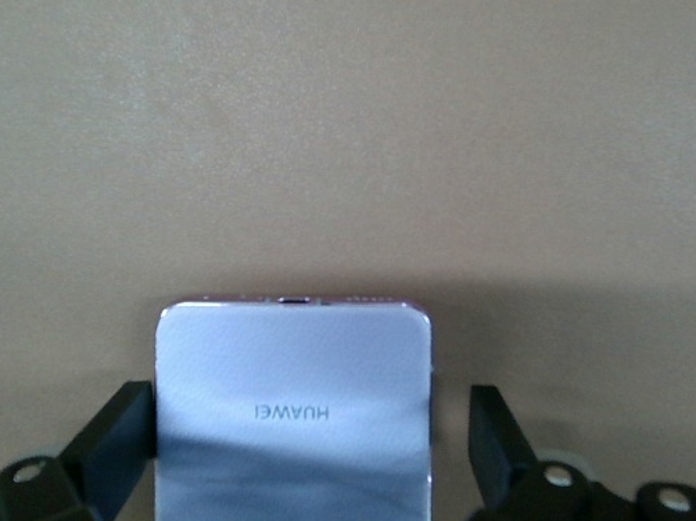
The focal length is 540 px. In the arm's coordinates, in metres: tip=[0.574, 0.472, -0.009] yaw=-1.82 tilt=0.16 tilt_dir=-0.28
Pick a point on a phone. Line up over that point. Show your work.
Phone: at (291, 401)
Spot straight below the gripper: (317, 398)
Gap right in the picture ≈ -0.005 m
Gap up in the picture ≈ 0.008 m
Picture right, in the arm's axes = (cos(yaw), sin(yaw)) = (cos(-1.82), sin(-1.82)) = (-0.247, -0.969)
Picture up, in the arm's axes = (-sin(yaw), cos(yaw)) = (0.969, -0.247)
Move = gap right · picture right + gap up · picture up = -0.005 · (-0.247, -0.969) + 0.008 · (0.969, -0.247) = (0.009, 0.003) m
New position = tip + move = (0.574, 0.472) + (0.009, 0.003) = (0.583, 0.475) m
Distance to move = √(0.009² + 0.003²) = 0.009 m
Lined up to begin with (within 0.02 m)? 0.009 < 0.02, so yes
